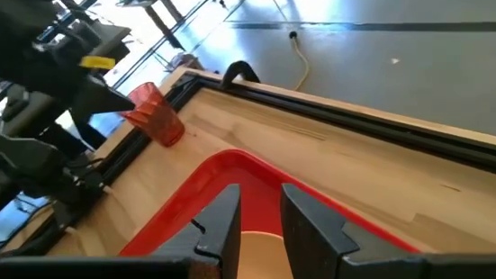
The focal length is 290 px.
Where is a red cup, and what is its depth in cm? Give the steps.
Position in the image: (153, 117)
Endpoints: (130, 93), (181, 135)
Apparent size = √((181 - 130)² + (135 - 93)²) = 66 px
Real size ≈ 13.3 cm
Depth = focal length · real size / apparent size = 290 · 13.3 / 66 = 58.4 cm
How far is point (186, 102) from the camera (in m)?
0.69
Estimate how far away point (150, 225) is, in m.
0.46
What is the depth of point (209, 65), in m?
2.84
